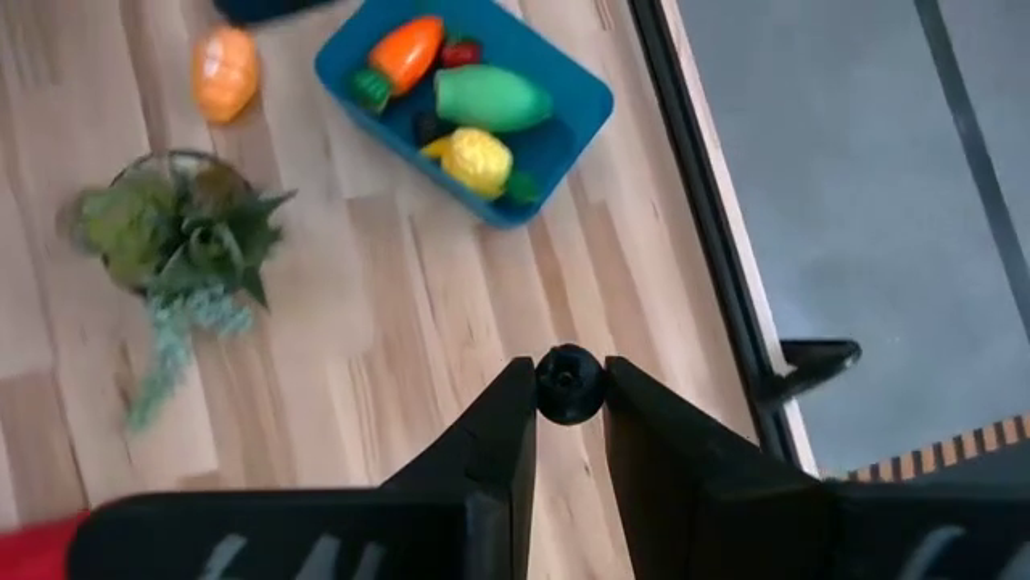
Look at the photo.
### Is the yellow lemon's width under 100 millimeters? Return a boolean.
true

